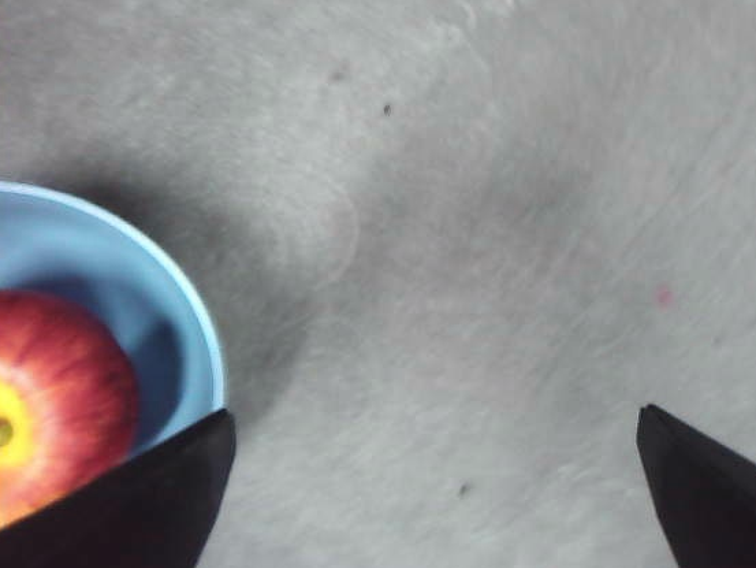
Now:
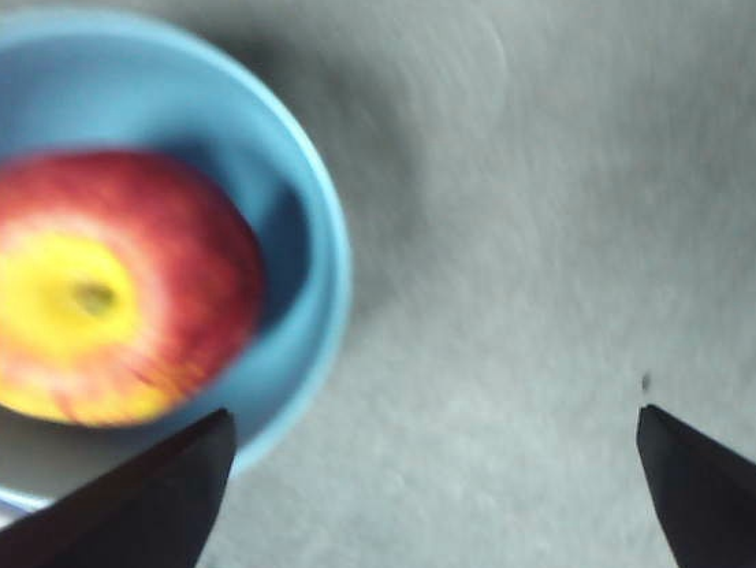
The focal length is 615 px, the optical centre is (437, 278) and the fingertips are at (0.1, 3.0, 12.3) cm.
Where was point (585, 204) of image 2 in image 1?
[419, 340]
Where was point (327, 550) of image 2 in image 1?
out of view
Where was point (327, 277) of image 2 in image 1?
[201, 395]
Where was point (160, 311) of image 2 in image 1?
[51, 439]
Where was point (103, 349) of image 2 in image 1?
out of view
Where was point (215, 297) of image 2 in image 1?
[101, 424]
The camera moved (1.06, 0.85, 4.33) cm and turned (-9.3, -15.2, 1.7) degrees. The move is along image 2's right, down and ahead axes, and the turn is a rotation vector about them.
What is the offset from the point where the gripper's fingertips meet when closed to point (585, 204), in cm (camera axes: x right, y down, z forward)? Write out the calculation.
Same point in image 1: (419, 340)
Lens distortion: small
With the camera's turn undone = (419, 340) rotated by (9.3, 15.2, -1.7) degrees = (585, 238)
Parallax in y = 238 - 204 = 34 px
Pixels from centre = 238 - 278 = -40 px
Depth = (focal length × move down - pixels from centre × move ahead) / parallax = (615 × 0.85 - (-40) × 4.33) / 34 = (522.75 - (-173.2)) / 34 = 695.95 / 34 = 20.5 cm
Right of the camera = (x - centre x) × depth / focal length = (585 - 437) × 20.5 / 615 = 4.9 cm
Down from the camera = (y - centre y) × depth / focal length = (204 - 278) × 20.5 / 615 = -2.5 cm
From the fingertips = (right, down, depth) - fingertips = (4.9, -2.5, 20.5) - (0.1, 3.0, 12.3) = (4.8, -5.5, 8.2) cm
Between the fingers? no
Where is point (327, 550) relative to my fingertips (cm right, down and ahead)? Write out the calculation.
Same point in image 1: out of view, so can't triangulate
Depth ≈ 21.4 cm
Right of the camera = (x - centre x) × depth / focal length = (327 - 437) × 21.4 / 615 = -3.8 cm
Down from the camera = (y - centre y) × depth / focal length = (550 - 278) × 21.4 / 615 = 9.5 cm
From the fingertips = (right, down, depth) - fingertips = (-3.8, 9.5, 21.4) - (0.1, 3.0, 12.3) = (-3.9, 6.5, 9.1) cm
Between the fingers? no
